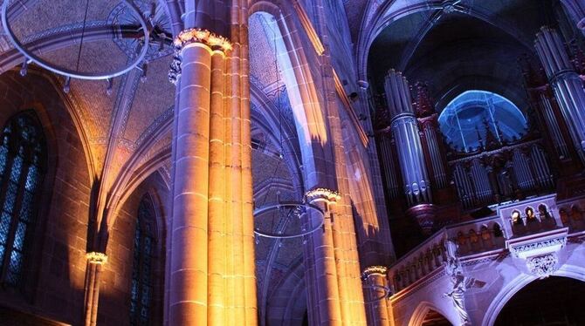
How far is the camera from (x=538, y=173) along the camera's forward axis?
18.0 meters

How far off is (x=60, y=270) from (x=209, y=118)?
8448mm

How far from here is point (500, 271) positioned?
1264 cm

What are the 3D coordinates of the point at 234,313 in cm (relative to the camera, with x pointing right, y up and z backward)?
(-63, -163, -650)

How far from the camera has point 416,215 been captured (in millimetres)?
17375

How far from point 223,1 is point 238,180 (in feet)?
9.80

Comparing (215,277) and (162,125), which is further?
(162,125)

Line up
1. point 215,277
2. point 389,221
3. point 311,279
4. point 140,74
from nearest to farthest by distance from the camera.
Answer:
point 215,277
point 311,279
point 140,74
point 389,221

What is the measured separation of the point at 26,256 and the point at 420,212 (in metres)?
10.5

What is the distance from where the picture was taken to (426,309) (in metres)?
13.6

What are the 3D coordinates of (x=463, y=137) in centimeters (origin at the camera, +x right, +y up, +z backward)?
(668, 101, -2345)

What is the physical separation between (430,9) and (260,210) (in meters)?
15.0

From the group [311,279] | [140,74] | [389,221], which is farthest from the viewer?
[389,221]

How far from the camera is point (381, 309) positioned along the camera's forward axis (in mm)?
13984

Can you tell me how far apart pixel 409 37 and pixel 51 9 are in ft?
46.8

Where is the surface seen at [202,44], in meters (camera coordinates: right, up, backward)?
(-1.19, 1.56, -7.86)

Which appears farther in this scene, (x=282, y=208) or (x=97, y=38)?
(x=282, y=208)

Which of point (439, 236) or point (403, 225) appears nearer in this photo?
point (439, 236)

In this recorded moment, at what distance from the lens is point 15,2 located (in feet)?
37.8

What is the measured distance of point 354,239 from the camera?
1117 centimetres

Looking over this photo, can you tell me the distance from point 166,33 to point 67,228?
17.6 feet

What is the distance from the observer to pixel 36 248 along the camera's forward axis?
13.7 meters

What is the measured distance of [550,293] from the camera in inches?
586
